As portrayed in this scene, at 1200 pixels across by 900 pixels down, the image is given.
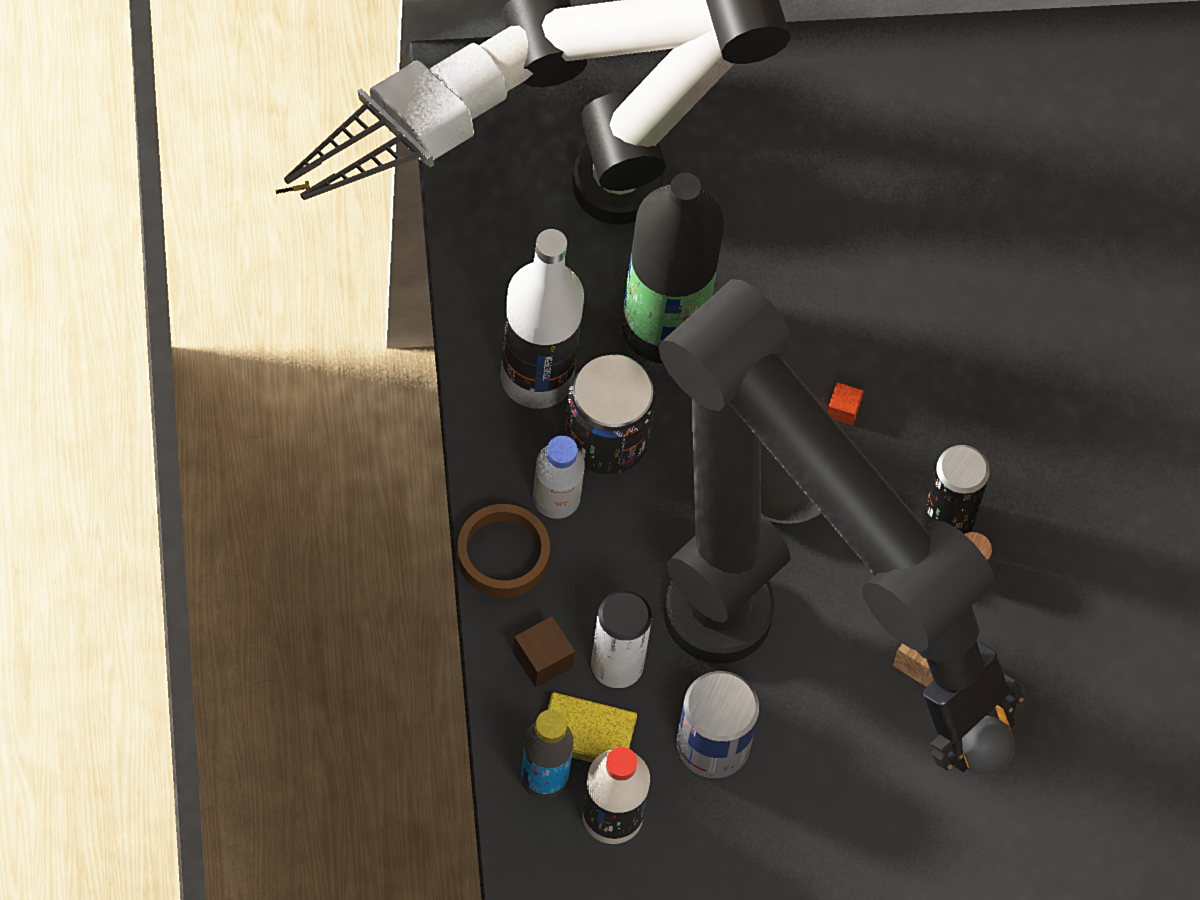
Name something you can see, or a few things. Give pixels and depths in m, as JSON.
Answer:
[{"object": "ball", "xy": [988, 746], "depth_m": 4.799}]

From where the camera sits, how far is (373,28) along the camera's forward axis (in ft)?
20.483

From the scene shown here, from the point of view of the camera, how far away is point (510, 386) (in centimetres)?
519.4

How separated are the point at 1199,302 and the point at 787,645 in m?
0.593

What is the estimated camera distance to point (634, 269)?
510.7 cm

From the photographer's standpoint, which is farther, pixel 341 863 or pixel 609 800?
pixel 341 863

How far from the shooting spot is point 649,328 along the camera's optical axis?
203.83 inches

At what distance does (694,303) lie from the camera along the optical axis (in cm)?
512.7

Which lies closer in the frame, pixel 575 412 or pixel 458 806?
pixel 575 412

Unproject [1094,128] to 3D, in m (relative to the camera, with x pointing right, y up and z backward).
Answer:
(0.525, 0.341, -5.387)

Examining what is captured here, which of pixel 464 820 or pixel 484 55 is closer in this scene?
pixel 484 55

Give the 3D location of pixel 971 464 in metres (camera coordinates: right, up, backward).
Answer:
(0.371, -0.014, -5.066)

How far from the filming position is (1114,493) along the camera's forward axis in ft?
17.091

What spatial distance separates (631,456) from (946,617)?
0.608 metres

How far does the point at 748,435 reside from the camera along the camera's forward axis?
4736mm

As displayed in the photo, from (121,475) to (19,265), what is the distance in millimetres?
303

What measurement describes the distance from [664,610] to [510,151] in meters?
0.545

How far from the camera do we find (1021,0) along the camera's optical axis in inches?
213.53
